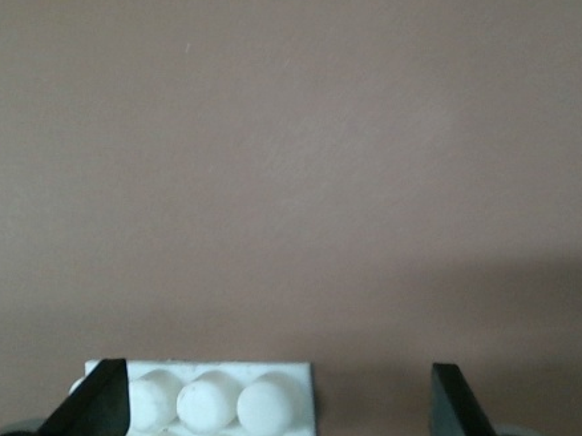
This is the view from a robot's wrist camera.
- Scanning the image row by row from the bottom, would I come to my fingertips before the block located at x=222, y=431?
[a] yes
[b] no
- b
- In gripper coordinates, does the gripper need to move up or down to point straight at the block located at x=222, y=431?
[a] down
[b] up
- a
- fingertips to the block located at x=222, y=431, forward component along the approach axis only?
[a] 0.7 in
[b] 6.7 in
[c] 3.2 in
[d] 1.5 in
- c
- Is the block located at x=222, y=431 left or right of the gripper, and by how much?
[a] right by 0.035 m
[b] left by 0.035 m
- b
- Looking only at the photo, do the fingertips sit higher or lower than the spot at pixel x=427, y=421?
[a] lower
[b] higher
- b
